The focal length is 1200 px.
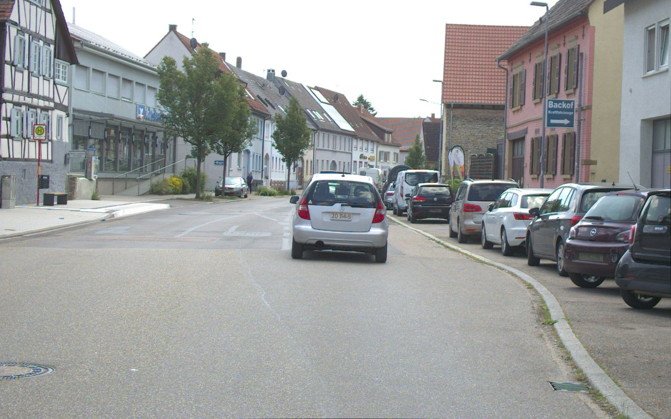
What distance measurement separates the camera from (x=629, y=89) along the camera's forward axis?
41.2 metres

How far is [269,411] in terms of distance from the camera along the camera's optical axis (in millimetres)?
7905

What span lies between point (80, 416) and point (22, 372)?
1.78 metres

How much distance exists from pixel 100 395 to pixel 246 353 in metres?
2.27

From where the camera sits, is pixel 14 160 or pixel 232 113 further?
pixel 232 113

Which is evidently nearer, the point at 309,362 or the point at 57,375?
the point at 57,375

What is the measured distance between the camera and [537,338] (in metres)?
12.2

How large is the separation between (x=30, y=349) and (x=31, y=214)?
95.7 feet

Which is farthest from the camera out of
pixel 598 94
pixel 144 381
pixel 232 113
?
pixel 232 113

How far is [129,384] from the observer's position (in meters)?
8.68

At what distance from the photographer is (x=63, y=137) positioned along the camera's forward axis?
49.0 metres

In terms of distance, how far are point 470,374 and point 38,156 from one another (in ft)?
123

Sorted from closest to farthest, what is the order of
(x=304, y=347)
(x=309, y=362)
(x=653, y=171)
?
(x=309, y=362) < (x=304, y=347) < (x=653, y=171)

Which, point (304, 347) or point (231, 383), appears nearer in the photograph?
point (231, 383)

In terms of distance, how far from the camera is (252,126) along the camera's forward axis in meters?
77.3

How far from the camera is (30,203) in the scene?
44.5 meters

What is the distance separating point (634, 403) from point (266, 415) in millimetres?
2665

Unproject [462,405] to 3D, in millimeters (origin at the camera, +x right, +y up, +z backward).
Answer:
(902, -1389, -8336)

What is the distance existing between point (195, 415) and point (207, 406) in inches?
12.2

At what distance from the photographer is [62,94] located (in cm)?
4845

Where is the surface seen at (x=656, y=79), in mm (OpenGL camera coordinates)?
(9156, 3535, -33951)

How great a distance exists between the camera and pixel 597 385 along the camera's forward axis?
931 cm

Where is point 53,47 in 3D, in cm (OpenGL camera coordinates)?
(-1087, 609, -4657)
